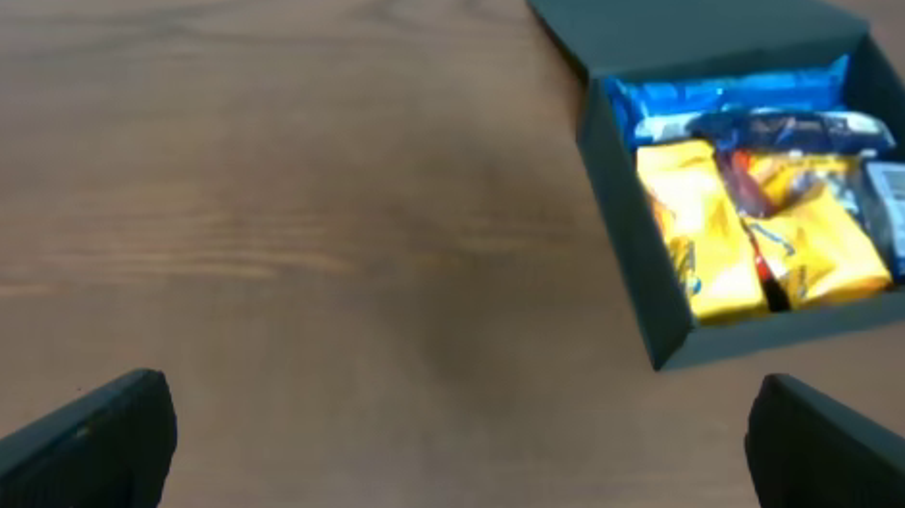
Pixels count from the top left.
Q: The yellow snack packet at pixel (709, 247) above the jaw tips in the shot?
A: Yes
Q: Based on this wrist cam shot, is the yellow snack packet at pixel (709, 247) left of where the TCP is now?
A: No
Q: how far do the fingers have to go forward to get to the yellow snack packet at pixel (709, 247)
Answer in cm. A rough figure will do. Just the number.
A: 23
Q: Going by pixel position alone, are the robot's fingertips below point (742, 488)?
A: No
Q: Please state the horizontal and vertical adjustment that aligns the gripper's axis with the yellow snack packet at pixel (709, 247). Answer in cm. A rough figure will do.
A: 15 to the right, then 12 down
